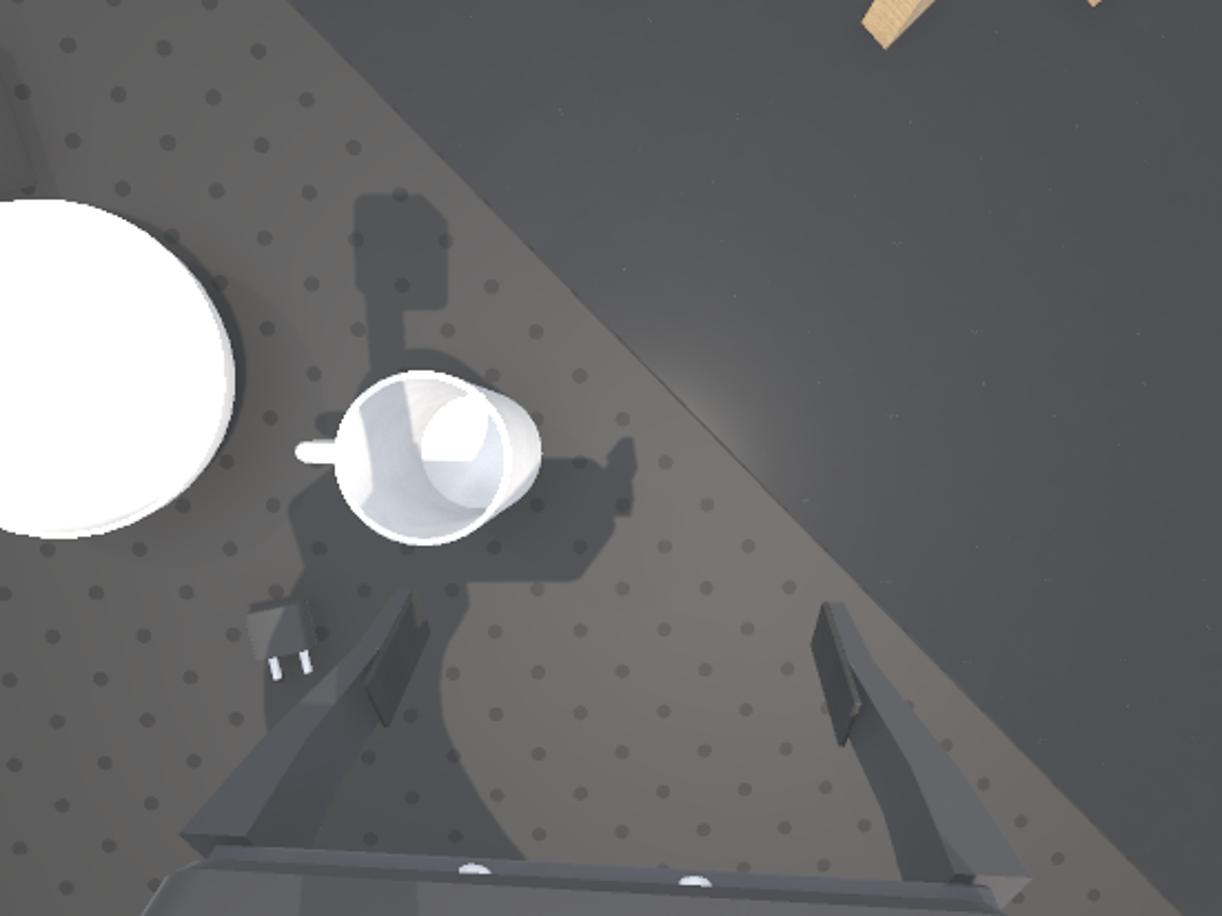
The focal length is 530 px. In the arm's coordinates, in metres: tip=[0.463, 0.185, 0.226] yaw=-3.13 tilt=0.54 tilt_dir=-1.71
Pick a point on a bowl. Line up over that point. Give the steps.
Bowl: at (65, 369)
Spot straight below the gripper: (613, 512)
Offset right in the image ~ -0.331 m
Offset up in the image ~ 0.085 m
Image right, in the arm's axes = (cos(yaw), sin(yaw)) = (cos(-3.13), sin(-3.13)) = (-1.000, -0.012)
Image up, in the arm's axes = (-sin(yaw), cos(yaw)) = (0.012, -1.000)
Move = offset right * image right + offset up * image up = -0.331 * (-1.000, -0.012) + 0.085 * (0.012, -1.000) = (0.332, -0.081) m
Goal = tip + move = (0.463, 0.185) + (0.332, -0.081) = (0.795, 0.104) m
Length of the move = sqrt(0.332**2 + (-0.081)**2) = 0.342 m
Lined up already (within 0.02 m)? 0.342 >= 0.02, so no
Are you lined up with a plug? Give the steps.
Plug: at (282, 633)
Spot straight below the gripper: (613, 512)
Offset right in the image ~ -0.200 m
Offset up in the image ~ -0.073 m
Image right, in the arm's axes = (cos(yaw), sin(yaw)) = (cos(-3.13), sin(-3.13)) = (-1.000, -0.012)
Image up, in the arm's axes = (-sin(yaw), cos(yaw)) = (0.012, -1.000)
Move = offset right * image right + offset up * image up = -0.200 * (-1.000, -0.012) + (-0.073) * (0.012, -1.000) = (0.199, 0.075) m
Goal = tip + move = (0.463, 0.185) + (0.199, 0.075) = (0.662, 0.260) m
Length of the move = sqrt(0.199**2 + 0.075**2) = 0.213 m
Lined up (within 0.02 m)? 0.213 >= 0.02, so no
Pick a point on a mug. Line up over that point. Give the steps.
Mug: at (431, 458)
Spot straight below the gripper: (613, 512)
Offset right in the image ~ -0.115 m
Offset up in the image ~ 0.034 m
Image right, in the arm's axes = (cos(yaw), sin(yaw)) = (cos(-3.13), sin(-3.13)) = (-1.000, -0.012)
Image up, in the arm's axes = (-sin(yaw), cos(yaw)) = (0.012, -1.000)
Move = offset right * image right + offset up * image up = -0.115 * (-1.000, -0.012) + 0.034 * (0.012, -1.000) = (0.115, -0.033) m
Goal = tip + move = (0.463, 0.185) + (0.115, -0.033) = (0.578, 0.152) m
Length of the move = sqrt(0.115**2 + (-0.033)**2) = 0.120 m
Lined up already (within 0.02 m)? 0.120 >= 0.02, so no
